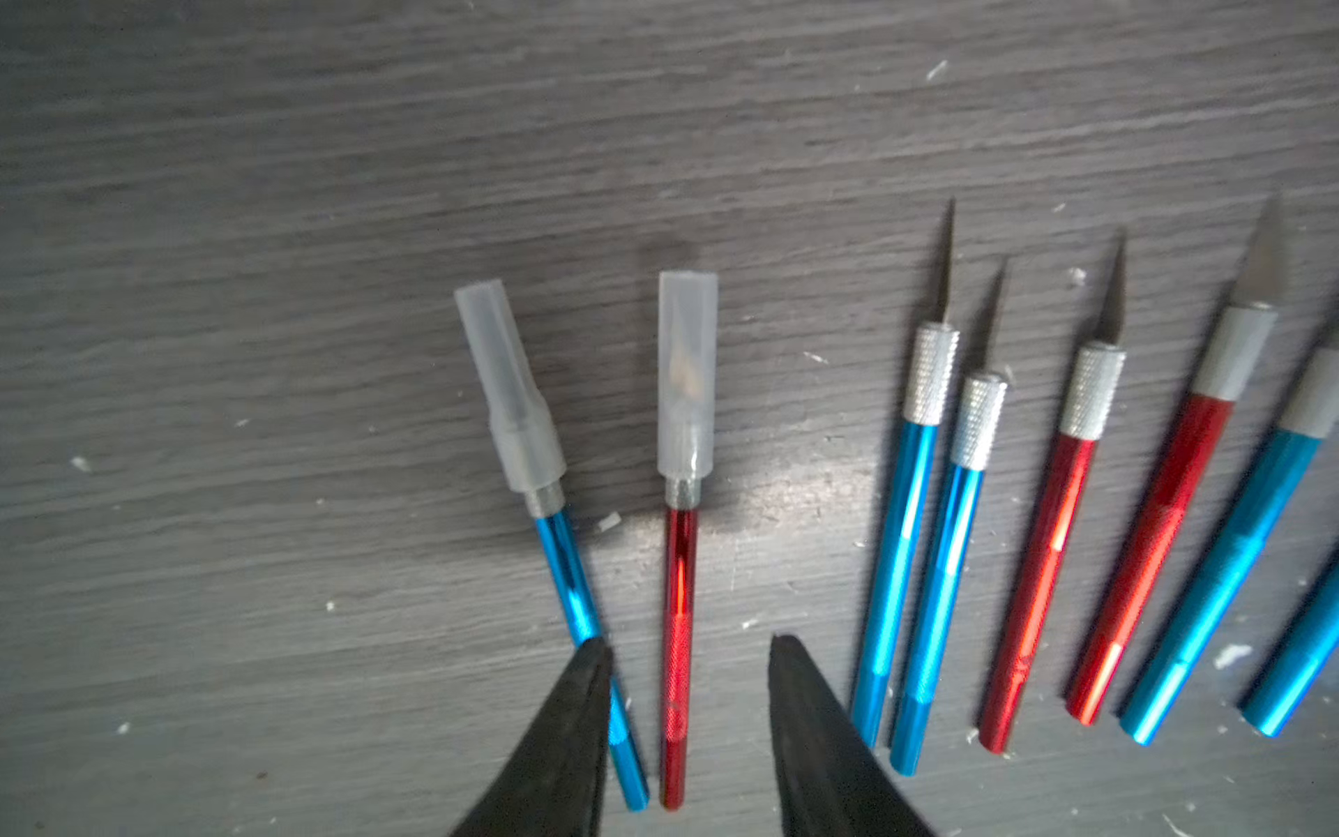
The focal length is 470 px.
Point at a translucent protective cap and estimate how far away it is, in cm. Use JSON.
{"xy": [518, 411], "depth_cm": 9.3}
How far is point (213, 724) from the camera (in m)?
0.121
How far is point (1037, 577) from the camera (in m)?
0.120
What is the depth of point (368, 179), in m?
0.088
